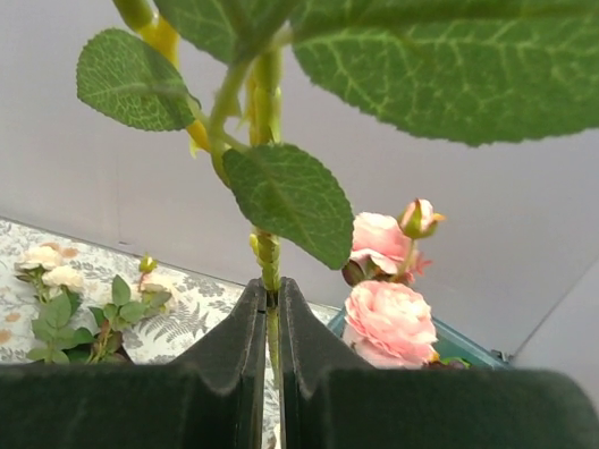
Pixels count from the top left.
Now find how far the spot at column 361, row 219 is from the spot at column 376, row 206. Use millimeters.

355

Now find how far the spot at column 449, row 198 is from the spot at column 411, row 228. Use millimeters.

379

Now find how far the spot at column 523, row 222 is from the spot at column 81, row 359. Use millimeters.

708

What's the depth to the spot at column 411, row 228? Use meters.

0.346

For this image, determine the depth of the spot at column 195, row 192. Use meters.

0.771

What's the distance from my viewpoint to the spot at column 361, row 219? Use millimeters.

378

